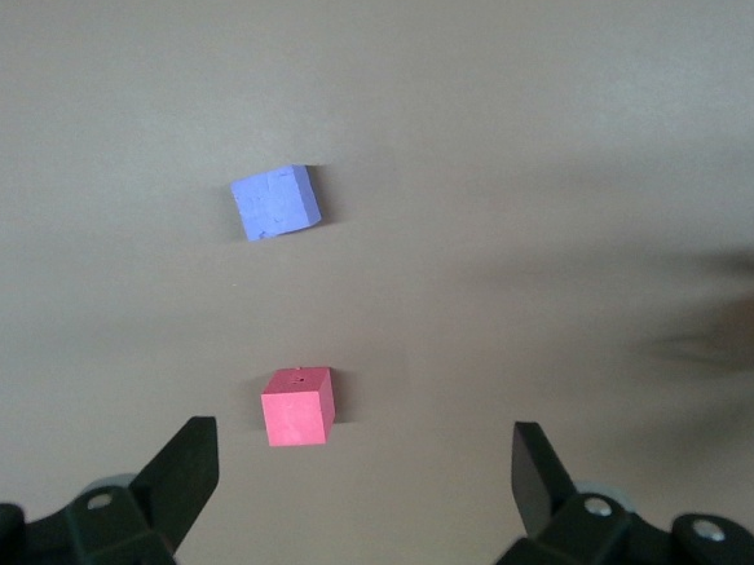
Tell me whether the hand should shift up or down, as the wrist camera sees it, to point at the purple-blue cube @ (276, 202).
Up.

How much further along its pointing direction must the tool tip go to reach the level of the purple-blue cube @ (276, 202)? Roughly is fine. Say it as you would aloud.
Three hundred ten millimetres.

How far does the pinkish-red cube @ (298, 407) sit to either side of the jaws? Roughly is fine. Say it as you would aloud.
Left by ninety millimetres.

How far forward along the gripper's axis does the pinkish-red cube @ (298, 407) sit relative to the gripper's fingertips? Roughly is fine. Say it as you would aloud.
Three hundred thirty-two millimetres.

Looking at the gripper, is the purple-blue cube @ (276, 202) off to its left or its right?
Left.

